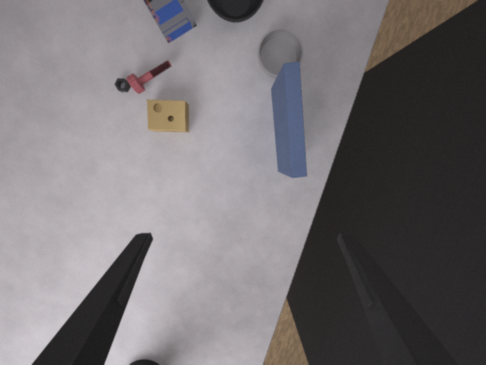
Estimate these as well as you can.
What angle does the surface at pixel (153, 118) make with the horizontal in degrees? Roughly 0 degrees
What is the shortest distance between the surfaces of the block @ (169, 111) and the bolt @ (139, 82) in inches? Roughly 0.7 inches
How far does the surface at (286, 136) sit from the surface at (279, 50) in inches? Roughly 6.6 inches
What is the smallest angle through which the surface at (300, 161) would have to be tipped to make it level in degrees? Roughly 0 degrees
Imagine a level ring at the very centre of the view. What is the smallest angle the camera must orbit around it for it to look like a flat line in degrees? Roughly 82 degrees
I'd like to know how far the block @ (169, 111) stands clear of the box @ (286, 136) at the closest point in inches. Roughly 5.7 inches
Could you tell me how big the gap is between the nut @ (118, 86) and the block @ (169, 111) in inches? Roughly 1.7 inches
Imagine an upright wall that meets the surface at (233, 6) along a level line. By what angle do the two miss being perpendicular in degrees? Roughly 0 degrees
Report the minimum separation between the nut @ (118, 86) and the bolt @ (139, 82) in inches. Roughly 0.3 inches
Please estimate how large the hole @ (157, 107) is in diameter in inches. Roughly 0.6 inches
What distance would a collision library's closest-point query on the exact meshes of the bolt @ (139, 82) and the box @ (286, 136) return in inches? Roughly 6.6 inches
